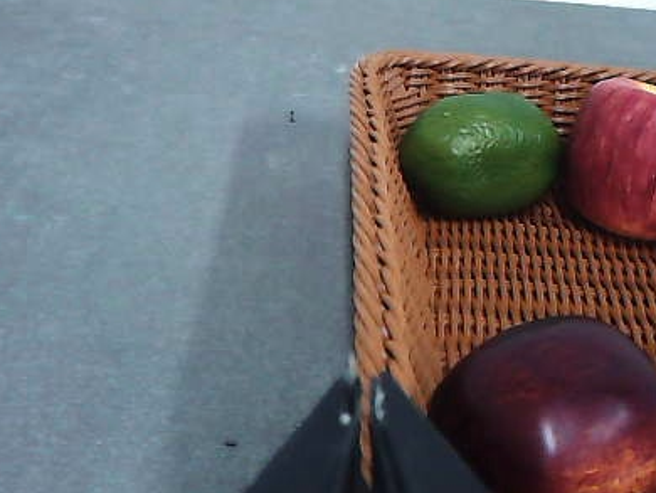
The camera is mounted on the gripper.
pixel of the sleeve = not in the image
the red apple at 651,157 depth (from camera) (cm) = 31.8
depth to the surface at 335,47 (cm) = 56.4
pixel of the basket = 392,249
depth to the dark red apple-like fruit at 560,423 (cm) = 19.1
distance camera to the surface at 397,296 (cm) = 23.0
